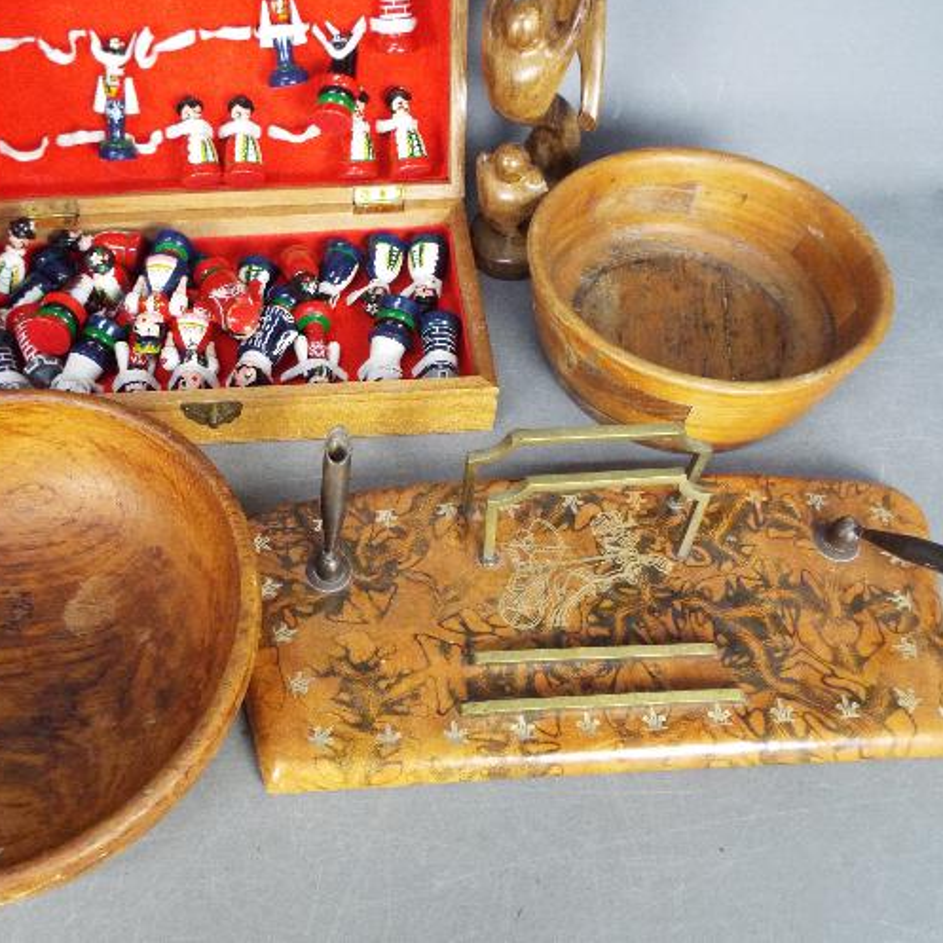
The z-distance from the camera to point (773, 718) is 62.4 centimeters.
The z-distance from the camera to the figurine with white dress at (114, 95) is 75.7 centimeters.
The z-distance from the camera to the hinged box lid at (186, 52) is 75.6 centimeters.
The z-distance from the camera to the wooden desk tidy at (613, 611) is 64.8 centimeters.
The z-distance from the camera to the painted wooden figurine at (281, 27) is 74.3 centimeters.
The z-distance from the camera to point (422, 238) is 78.4 centimeters.
